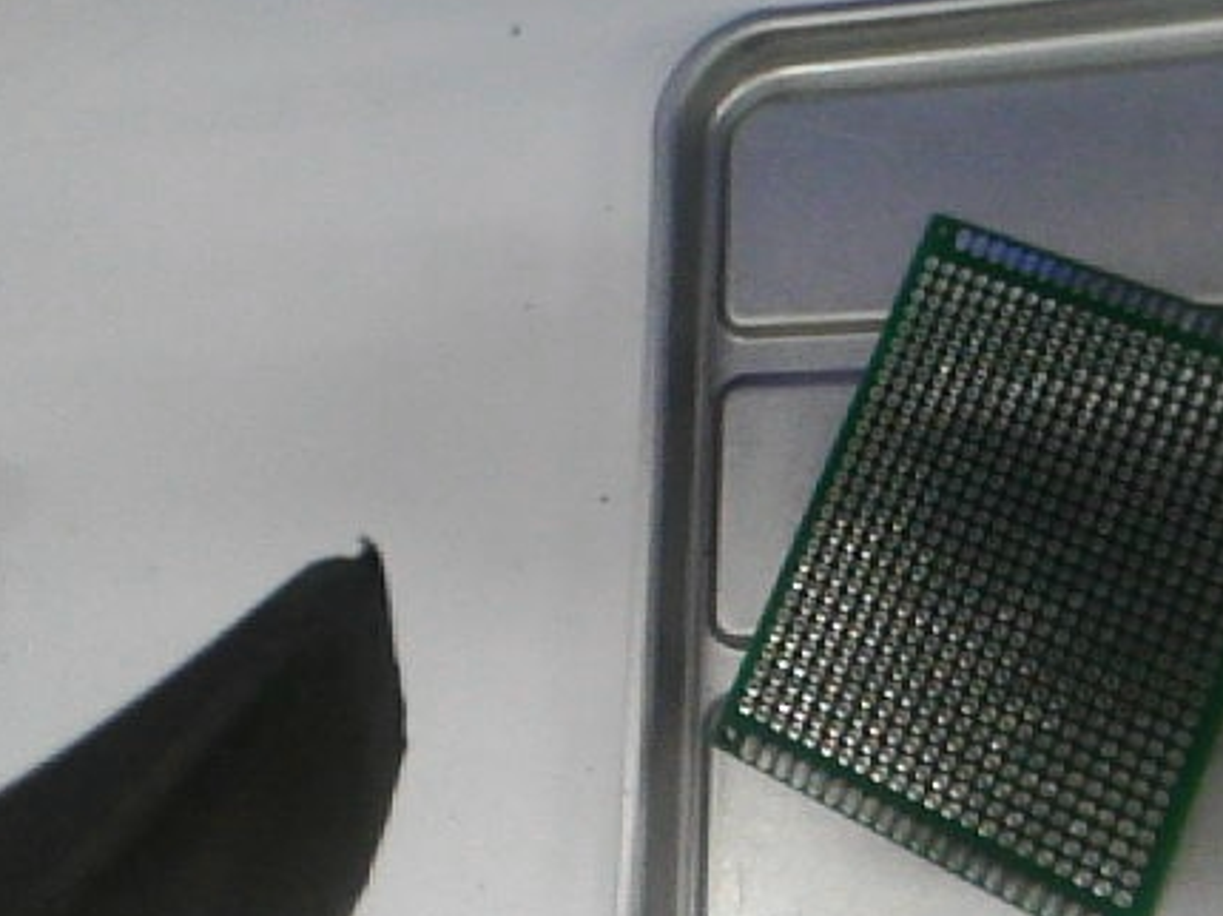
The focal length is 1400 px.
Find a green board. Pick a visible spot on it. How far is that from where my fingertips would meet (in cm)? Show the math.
Where the fingertips would meet: pixel (829, 645), depth: about 11.7 cm
Green board: pixel (994, 661), depth: about 18.8 cm
Forward = object depth - fingertip depth = 18.8 - 11.7 = 7.1 cm
Right of the fingertips: about 2.4 cm
Down from the fingertips: about 2.2 cm
Straight-line distance = sqrt(forward^2 + right^2 + down^2) = sqrt(7.1^2 + 2.4^2 + 2.2^2) = 7.8 cm
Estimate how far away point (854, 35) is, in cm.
21.4
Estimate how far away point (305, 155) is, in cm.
24.4
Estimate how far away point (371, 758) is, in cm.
10.8
